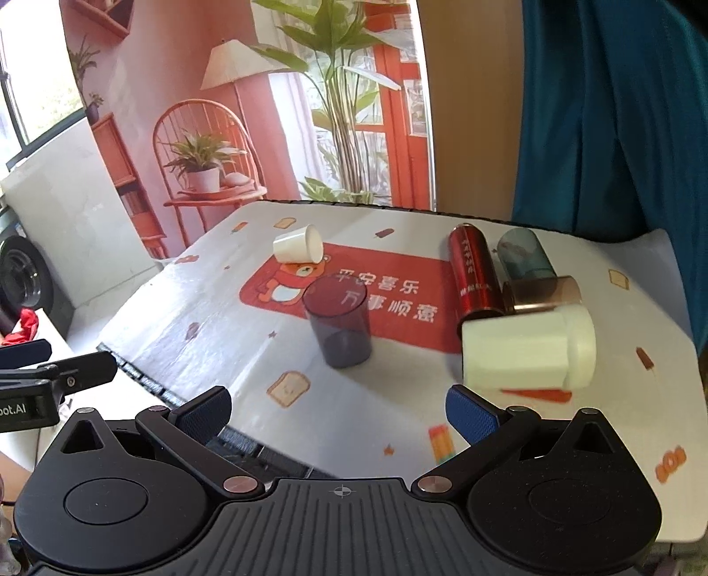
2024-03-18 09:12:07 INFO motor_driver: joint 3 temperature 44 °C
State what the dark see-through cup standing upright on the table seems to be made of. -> It seems to be made of tinted translucent plastic or glass.
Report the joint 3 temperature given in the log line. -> 44 °C
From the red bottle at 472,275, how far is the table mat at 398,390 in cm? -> 16
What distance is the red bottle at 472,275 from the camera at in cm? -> 38
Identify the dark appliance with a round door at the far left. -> It looks like a front-loading washing machine.
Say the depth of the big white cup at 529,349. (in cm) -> 27
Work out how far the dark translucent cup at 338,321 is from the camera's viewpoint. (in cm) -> 34
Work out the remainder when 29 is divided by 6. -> The remainder is 5, because 6 times 4 is 24 and 29 minus 24 is 5.
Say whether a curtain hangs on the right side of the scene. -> Yes, one does.
